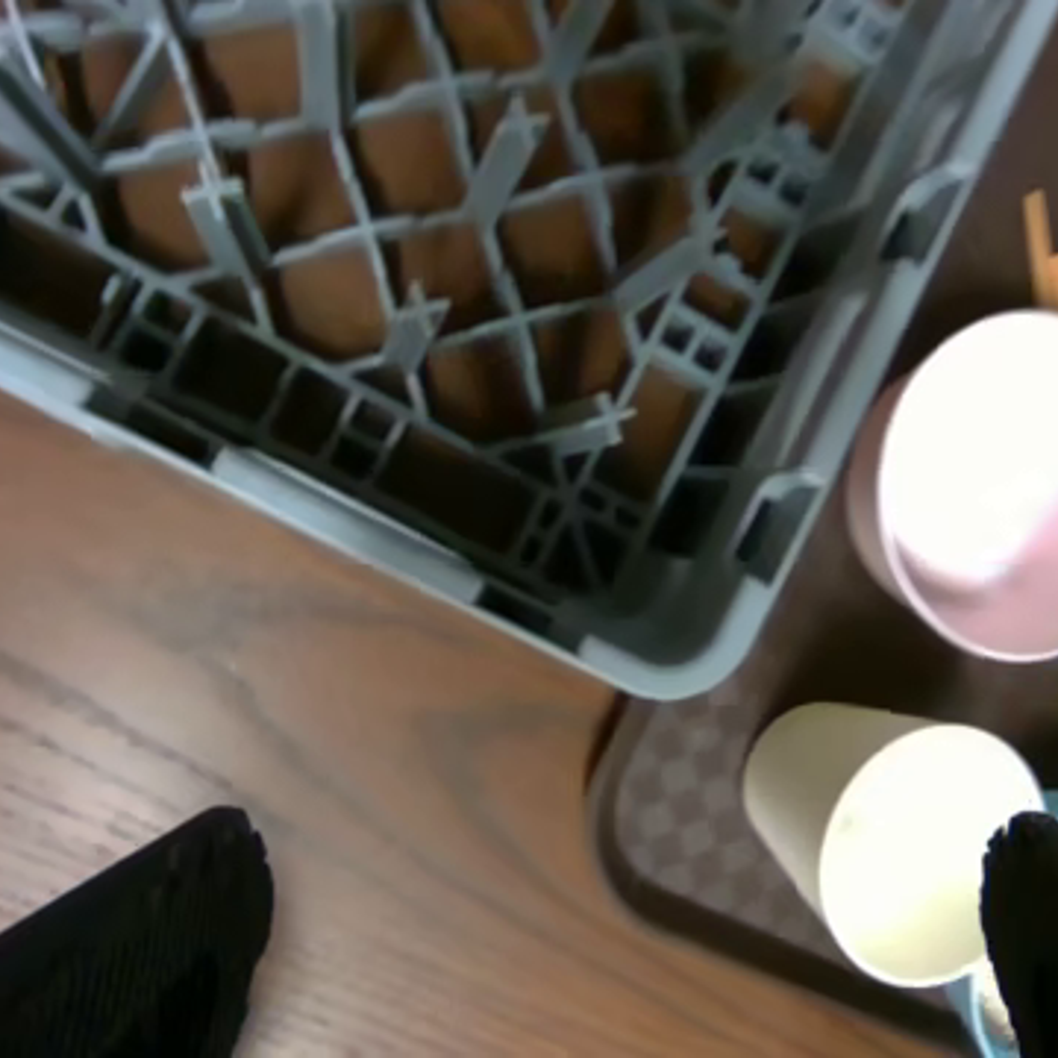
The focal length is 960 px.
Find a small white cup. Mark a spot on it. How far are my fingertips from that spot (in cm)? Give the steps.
Where the fingertips would meet: pixel (606, 868), depth ~ 9.5 cm
Small white cup: pixel (886, 792), depth ~ 27.2 cm
Ahead = object depth - fingertip depth = 27.2 - 9.5 = 17.7 cm
Right of the fingertips ~ 7.8 cm
Down from the fingertips ~ 4.1 cm
Distance = sqrt(ahead**2 + right**2 + down**2) = sqrt(17.7**2 + 7.8**2 + 4.1**2) = 19.8 cm
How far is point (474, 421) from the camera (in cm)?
31.5
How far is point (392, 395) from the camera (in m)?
0.305
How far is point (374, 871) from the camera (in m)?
0.322
